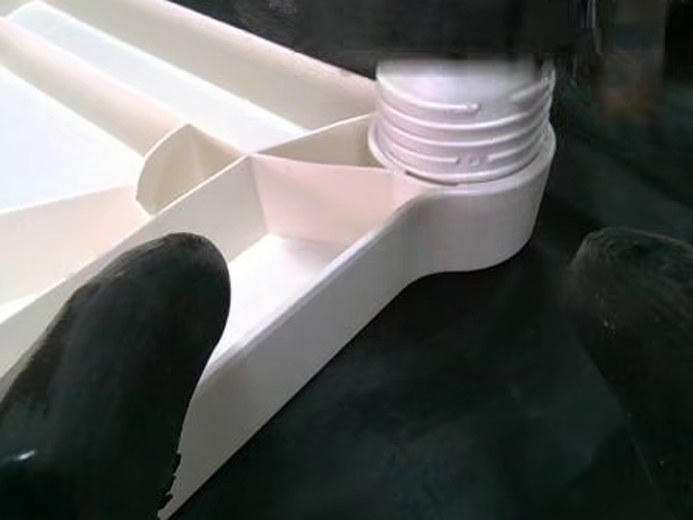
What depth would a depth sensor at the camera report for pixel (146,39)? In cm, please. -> The camera is 29.8 centimetres from pixel (146,39).
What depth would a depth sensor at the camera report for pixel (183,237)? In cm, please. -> The camera is 9.5 centimetres from pixel (183,237).
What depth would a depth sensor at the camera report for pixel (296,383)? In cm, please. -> The camera is 17.4 centimetres from pixel (296,383).
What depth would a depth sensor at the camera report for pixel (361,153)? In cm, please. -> The camera is 19.7 centimetres from pixel (361,153).
